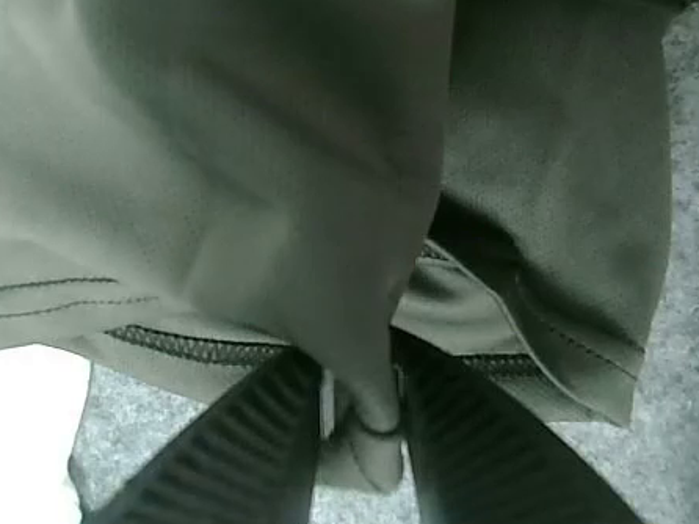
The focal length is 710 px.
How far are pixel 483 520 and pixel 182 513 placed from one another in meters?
0.04

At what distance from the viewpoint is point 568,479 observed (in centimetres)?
9.1

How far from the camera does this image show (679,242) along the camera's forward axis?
172 millimetres

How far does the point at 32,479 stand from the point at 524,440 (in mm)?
162

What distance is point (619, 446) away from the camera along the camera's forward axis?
204 mm

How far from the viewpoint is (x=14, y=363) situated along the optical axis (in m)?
0.19

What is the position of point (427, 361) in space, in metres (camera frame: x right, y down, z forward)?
(0.013, 0.017, 0.121)

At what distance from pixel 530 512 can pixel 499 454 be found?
1.2cm

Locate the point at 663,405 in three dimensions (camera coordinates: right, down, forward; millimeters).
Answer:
(88, 40, 197)

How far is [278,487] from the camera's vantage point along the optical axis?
0.10 metres

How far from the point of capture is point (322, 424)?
121 millimetres

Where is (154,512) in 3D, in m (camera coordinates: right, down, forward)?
(-0.023, 0.030, 0.089)

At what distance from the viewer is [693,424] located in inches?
7.90

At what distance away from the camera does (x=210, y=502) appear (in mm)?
92

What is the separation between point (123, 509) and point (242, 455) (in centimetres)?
1.7

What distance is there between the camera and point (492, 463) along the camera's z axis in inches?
3.77
